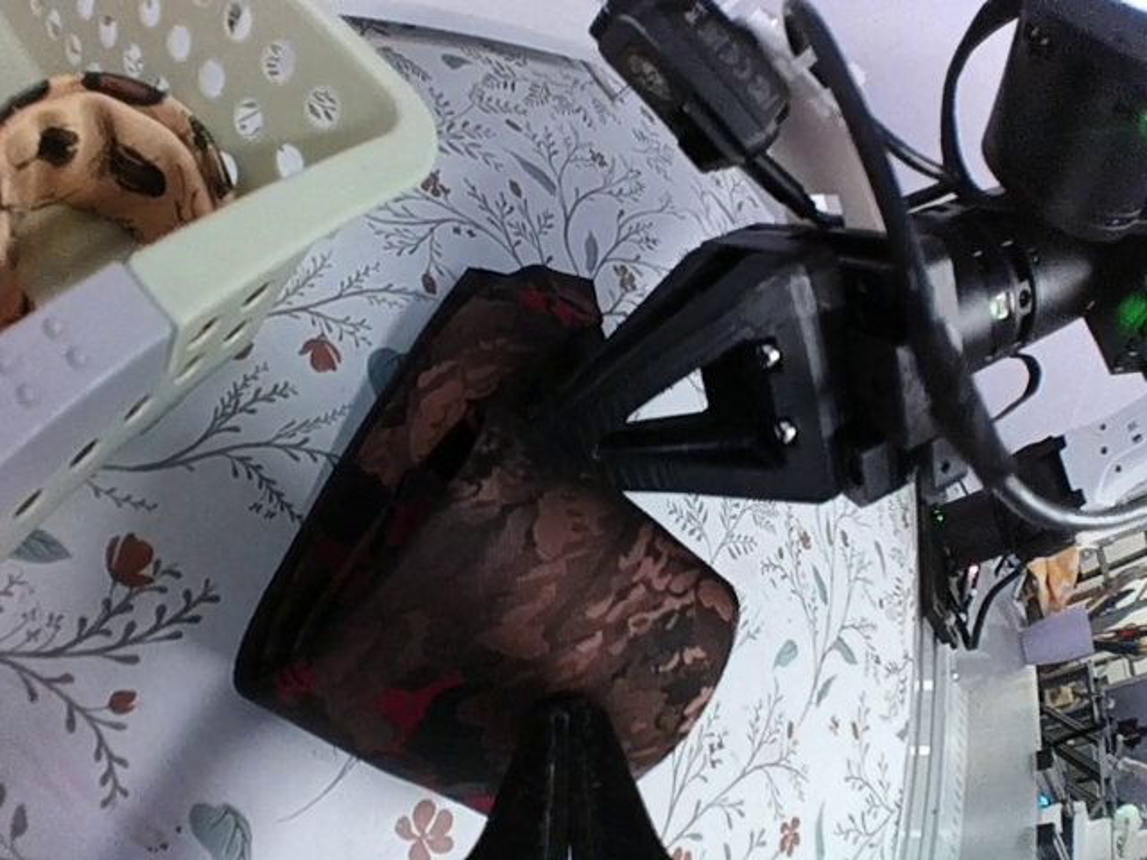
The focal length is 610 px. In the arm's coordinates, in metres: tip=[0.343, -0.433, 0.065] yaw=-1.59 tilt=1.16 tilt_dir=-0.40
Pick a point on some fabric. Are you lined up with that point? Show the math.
Fabric: pixel (459, 583)
Going straight down, the gripper lands at: (408, 737)
Offset right in the picture ≈ -0.020 m, after correcting for the viewing angle (in raw pixels, the point is right of the landing spot)
Offset up in the picture ≈ 0.023 m
Picture right, in the arm's axes = (cos(yaw), sin(yaw)) = (cos(-1.59), sin(-1.59)) = (-0.019, -1.000)
Picture up, in the arm's axes = (-sin(yaw), cos(yaw)) = (1.000, -0.019)
Move = offset right · picture right + offset up · picture up = -0.020 · (-0.019, -1.000) + 0.023 · (1.000, -0.019) = (0.023, 0.020) m
New position = tip + move = (0.343, -0.433) + (0.023, 0.020) = (0.366, -0.413) m
Length of the move = √(0.023² + 0.020²) = 0.030 m
Lined up (within 0.02 m)? 0.030 ≥ 0.02, so no
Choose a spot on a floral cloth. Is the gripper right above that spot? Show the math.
Floral cloth: pixel (133, 751)
Going straight down, the gripper lands at: (408, 737)
Offset right in the picture ≈ -0.064 m
Offset up in the picture ≈ -0.014 m
Picture right, in the arm's axes = (cos(yaw), sin(yaw)) = (cos(-1.59), sin(-1.59)) = (-0.019, -1.000)
Picture up, in the arm's axes = (-sin(yaw), cos(yaw)) = (1.000, -0.019)
Move = offset right · picture right + offset up · picture up = -0.064 · (-0.019, -1.000) + (-0.014) · (1.000, -0.019) = (-0.013, 0.064) m
New position = tip + move = (0.343, -0.433) + (-0.013, 0.064) = (0.330, -0.369) m
Length of the move = √((-0.013)² + 0.064²) = 0.065 m
Lined up (within 0.02 m)? 0.065 ≥ 0.02, so no
